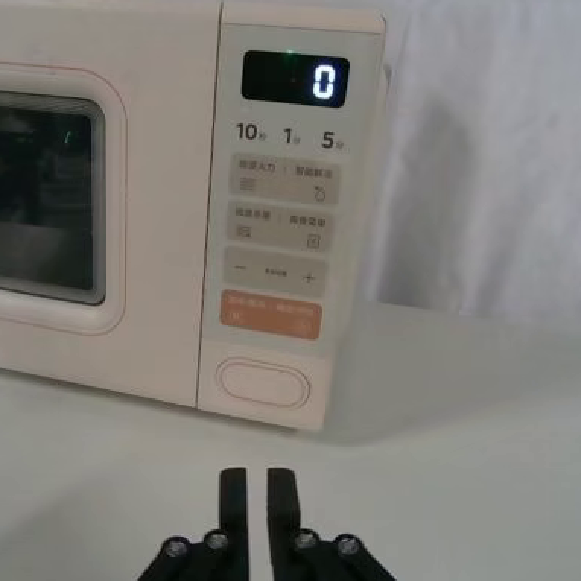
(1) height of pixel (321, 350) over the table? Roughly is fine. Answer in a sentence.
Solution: Relative to the table, the height of pixel (321, 350) is 7 cm.
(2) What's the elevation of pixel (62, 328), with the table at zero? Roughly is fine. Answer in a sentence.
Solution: Measured up from the table, pixel (62, 328) is at 5 cm.
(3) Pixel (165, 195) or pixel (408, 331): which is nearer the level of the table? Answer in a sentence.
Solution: Of pixel (165, 195) and pixel (408, 331), pixel (408, 331) is lower.
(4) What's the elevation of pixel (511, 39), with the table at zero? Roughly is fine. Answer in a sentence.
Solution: Relative to the table, the height of pixel (511, 39) is 25 cm.
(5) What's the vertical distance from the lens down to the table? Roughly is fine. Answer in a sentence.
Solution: The camera is 24 cm above the table.
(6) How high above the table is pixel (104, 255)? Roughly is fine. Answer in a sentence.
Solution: Measured up from the table, pixel (104, 255) is at 11 cm.
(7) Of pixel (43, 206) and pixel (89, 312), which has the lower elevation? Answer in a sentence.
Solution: The one that's lower is pixel (89, 312).
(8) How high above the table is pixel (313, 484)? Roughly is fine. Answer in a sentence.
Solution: Measured up from the table, pixel (313, 484) is at 0 cm.
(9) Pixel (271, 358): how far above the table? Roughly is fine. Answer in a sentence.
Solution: Pixel (271, 358) is 6 cm above the table.
